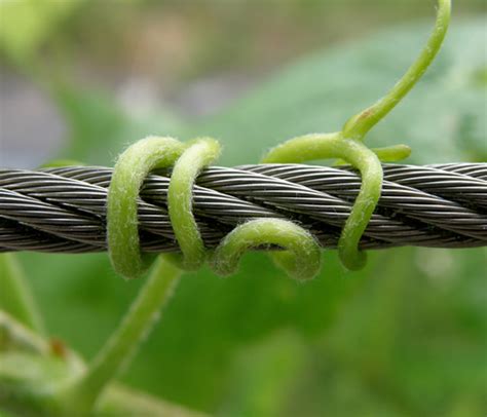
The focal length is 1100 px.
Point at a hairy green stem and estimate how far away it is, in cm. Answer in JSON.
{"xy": [123, 339], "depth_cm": 11.0}
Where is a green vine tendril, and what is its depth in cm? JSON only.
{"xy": [270, 234], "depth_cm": 8.6}
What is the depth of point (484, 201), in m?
0.087
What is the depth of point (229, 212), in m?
0.087
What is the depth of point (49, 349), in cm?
11.9
